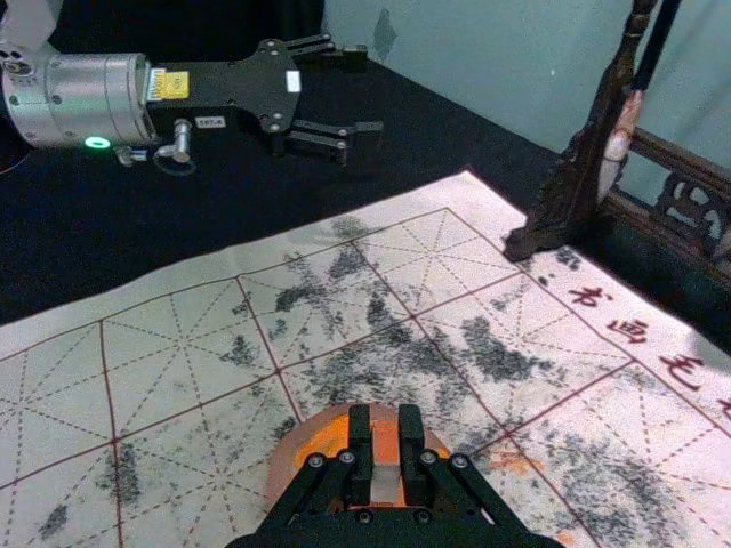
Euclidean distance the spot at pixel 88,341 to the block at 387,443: 247 millimetres.
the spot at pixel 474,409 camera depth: 256 millimetres.
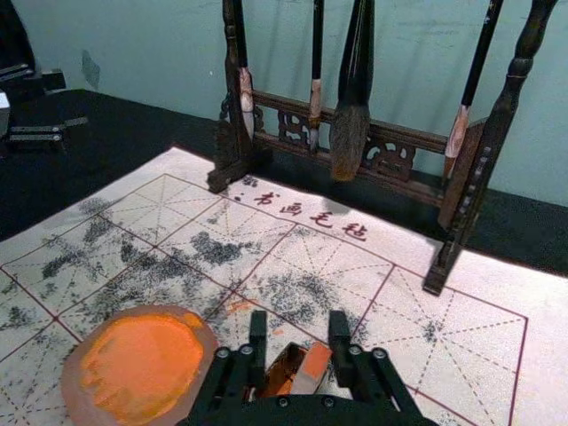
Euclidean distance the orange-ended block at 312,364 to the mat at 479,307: 167 millimetres.
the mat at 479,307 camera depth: 262 millimetres.
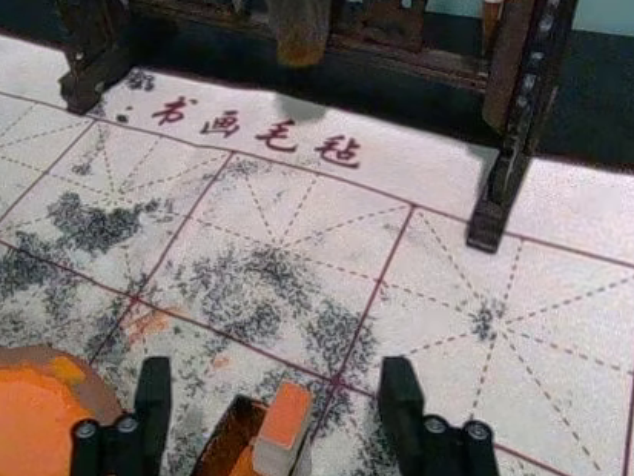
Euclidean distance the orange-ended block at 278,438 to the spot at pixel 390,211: 152 millimetres.
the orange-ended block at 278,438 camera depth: 165 millimetres.
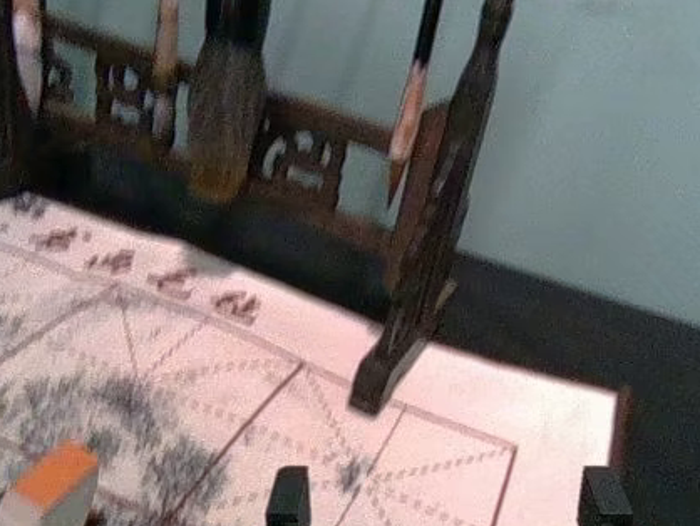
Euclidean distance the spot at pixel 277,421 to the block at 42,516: 134 millimetres.
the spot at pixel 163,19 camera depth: 295 millimetres.
